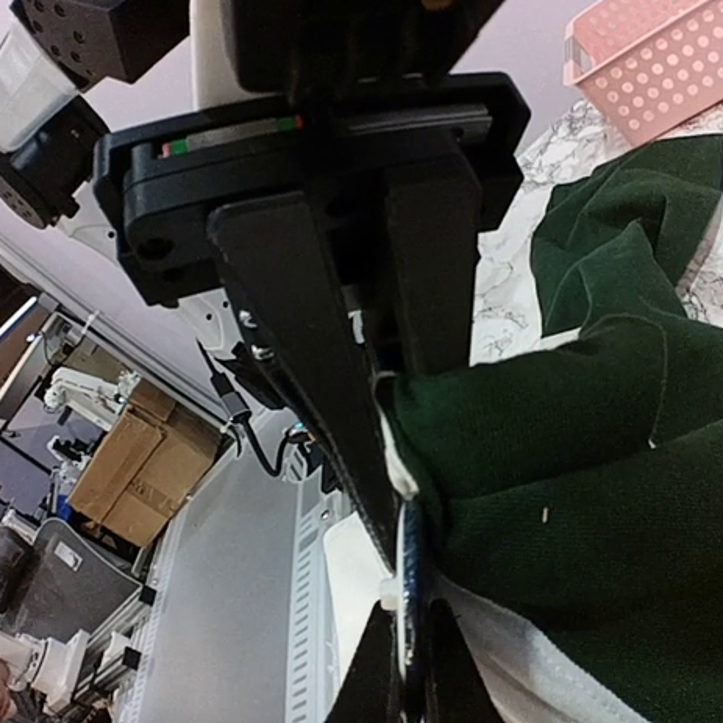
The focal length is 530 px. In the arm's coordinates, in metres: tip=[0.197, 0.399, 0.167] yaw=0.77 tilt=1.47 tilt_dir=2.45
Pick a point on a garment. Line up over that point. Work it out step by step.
Garment: at (692, 527)
Where the gripper would land: (683, 708)
Error right in the picture ≈ 0.049 m
Error up in the picture ≈ 0.011 m
Picture right, in the arm's axes = (cos(yaw), sin(yaw)) = (cos(0.77), sin(0.77)) = (0.718, 0.696)
Picture up, in the arm's axes = (-sin(yaw), cos(yaw)) = (-0.696, 0.718)
Move = error right × picture right + error up × picture up = 0.049 × (0.718, 0.696) + 0.011 × (-0.696, 0.718) = (0.028, 0.042) m
New position = tip + move = (0.197, 0.399) + (0.028, 0.042) = (0.225, 0.441) m
Distance to move = √(0.028² + 0.042²) = 0.050 m
Lined up to begin with (within 0.02 m)? 0.050 ≥ 0.02, so no
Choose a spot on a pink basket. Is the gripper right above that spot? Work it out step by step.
Pink basket: at (675, 42)
Where the gripper would land: (683, 708)
Error right in the picture ≈ 0.220 m
Error up in the picture ≈ 0.344 m
Picture right, in the arm's axes = (cos(yaw), sin(yaw)) = (cos(0.77), sin(0.77)) = (0.718, 0.696)
Picture up, in the arm's axes = (-sin(yaw), cos(yaw)) = (-0.696, 0.718)
Move = error right × picture right + error up × picture up = 0.220 × (0.718, 0.696) + 0.344 × (-0.696, 0.718) = (-0.081, 0.400) m
New position = tip + move = (0.197, 0.399) + (-0.081, 0.400) = (0.116, 0.799) m
Distance to move = √((-0.081)² + 0.400²) = 0.408 m
Lined up (within 0.02 m)? 0.408 ≥ 0.02, so no
